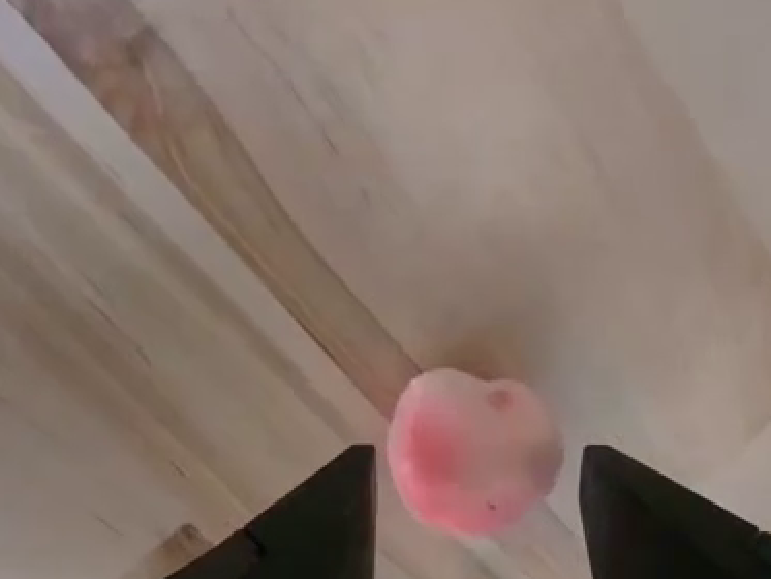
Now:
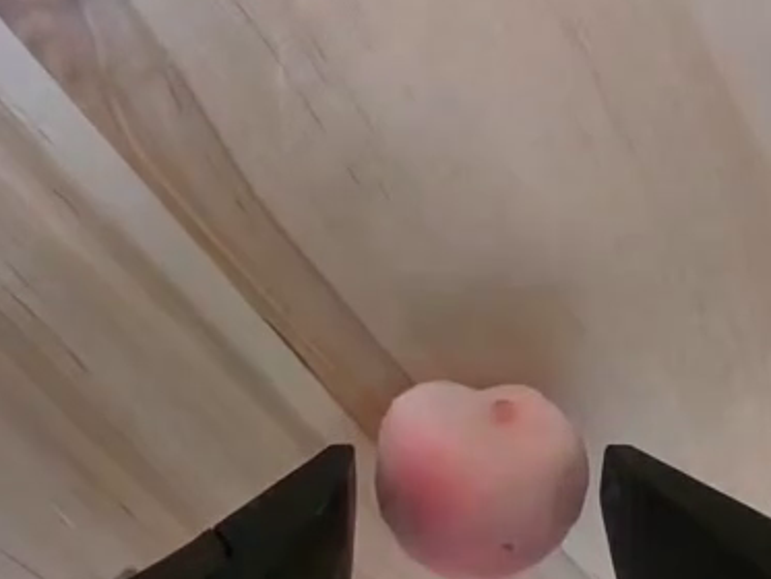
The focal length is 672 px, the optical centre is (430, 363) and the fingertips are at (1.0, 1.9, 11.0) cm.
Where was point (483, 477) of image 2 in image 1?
[477, 452]
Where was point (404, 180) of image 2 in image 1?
[407, 197]
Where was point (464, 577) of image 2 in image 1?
[462, 534]
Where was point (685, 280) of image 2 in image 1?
[649, 276]
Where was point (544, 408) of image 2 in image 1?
[531, 396]
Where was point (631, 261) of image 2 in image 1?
[601, 261]
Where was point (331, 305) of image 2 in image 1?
[349, 304]
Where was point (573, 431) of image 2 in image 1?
[551, 412]
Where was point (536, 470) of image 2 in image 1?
[522, 445]
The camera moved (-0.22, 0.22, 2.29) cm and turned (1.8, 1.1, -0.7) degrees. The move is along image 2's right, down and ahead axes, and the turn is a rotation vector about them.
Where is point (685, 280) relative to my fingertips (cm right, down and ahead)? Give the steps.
In image 1: (649, 276)
Lens distortion: small
Corrected for the turn = (649, 276) rotated by (-1.8, -1.1, 0.7) degrees = (635, 300)
Disparity in x = 635 - 685 = -50 px
Pixels from centre = 635 - 430 = 205 px
Depth = (focal length * move right - pixels from centre * move ahead) / disparity = (672 * (-0.22) - 205 * 2.29) / (-50) = (-147.84 - 469.45) / (-50) = -617.29 / (-50) = 12.3 cm
Right of the camera = (x - centre x) * depth / focal length = (685 - 430) * 12.3 / 672 = 4.7 cm
Down from the camera = (y - centre y) * depth / focal length = (280 - 363) * 12.3 / 672 = -1.5 cm
From the fingertips = (right, down, depth) - fingertips = (4.7, -1.5, 12.3) - (1.0, 1.9, 11.0) = (3.7, -3.4, 1.3) cm
Between the fingers? no
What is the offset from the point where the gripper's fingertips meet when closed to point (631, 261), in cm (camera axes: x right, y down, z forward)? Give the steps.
In image 1: (601, 261)
Lens distortion: small
Corrected for the turn = (601, 261) rotated by (-1.8, -1.1, 0.7) degrees = (588, 285)
Disparity in x = 588 - 631 = -43 px
Pixels from centre = 588 - 430 = 158 px
Depth = (focal length * move right - pixels from centre * move ahead) / disparity = (672 * (-0.22) - 158 * 2.29) / (-43) = (-147.84 - 361.82) / (-43) = -509.66 / (-43) = 11.9 cm
Right of the camera = (x - centre x) * depth / focal length = (631 - 430) * 11.9 / 672 = 3.6 cm
Down from the camera = (y - centre y) * depth / focal length = (261 - 363) * 11.9 / 672 = -1.8 cm
From the fingertips = (right, down, depth) - fingertips = (3.6, -1.8, 11.9) - (1.0, 1.9, 11.0) = (2.6, -3.7, 0.9) cm
Between the fingers? no
